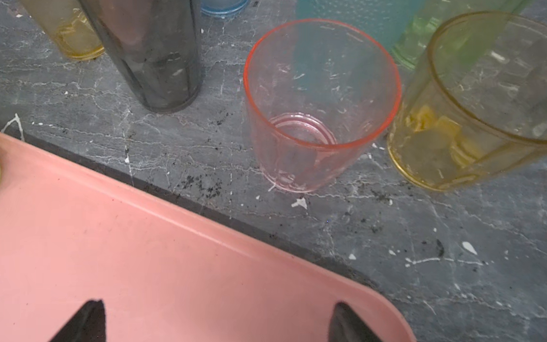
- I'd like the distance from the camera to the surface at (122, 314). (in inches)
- approx. 8.1 in
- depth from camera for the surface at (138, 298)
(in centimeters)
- approx. 21.0 cm
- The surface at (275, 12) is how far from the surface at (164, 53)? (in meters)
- approx. 0.166 m
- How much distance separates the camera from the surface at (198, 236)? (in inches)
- approx. 9.0 in
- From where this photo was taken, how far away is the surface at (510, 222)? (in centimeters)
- approx. 26.0 cm
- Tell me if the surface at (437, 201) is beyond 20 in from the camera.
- nope
